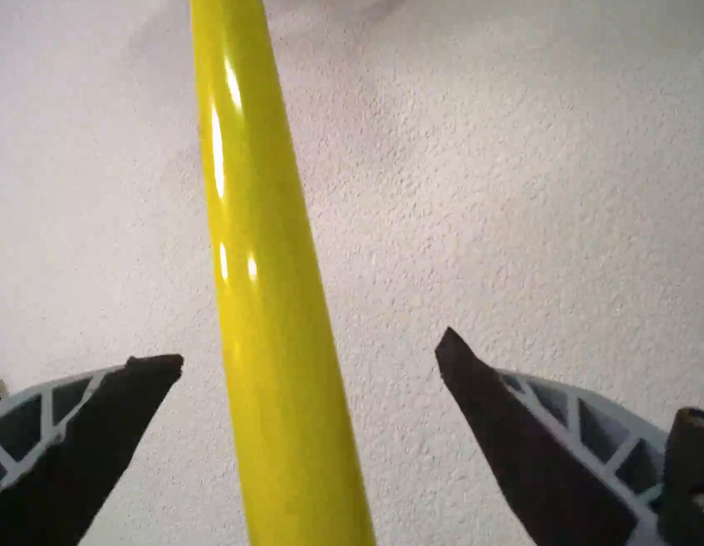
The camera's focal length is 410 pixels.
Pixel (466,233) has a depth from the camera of 291 mm.
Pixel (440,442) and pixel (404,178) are 192 mm apart.
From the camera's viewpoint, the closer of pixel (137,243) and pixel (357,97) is pixel (357,97).
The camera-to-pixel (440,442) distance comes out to 277 mm.
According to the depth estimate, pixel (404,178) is 313 mm from the camera.
